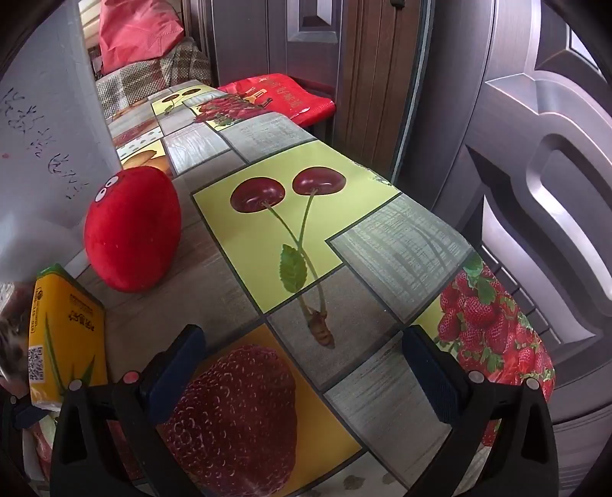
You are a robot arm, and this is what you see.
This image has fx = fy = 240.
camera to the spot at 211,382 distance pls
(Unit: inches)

3.7in

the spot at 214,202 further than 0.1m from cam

yep

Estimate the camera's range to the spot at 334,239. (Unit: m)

0.139m

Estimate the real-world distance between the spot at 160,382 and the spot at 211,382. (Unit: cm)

3.3cm

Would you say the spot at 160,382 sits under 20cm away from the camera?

yep

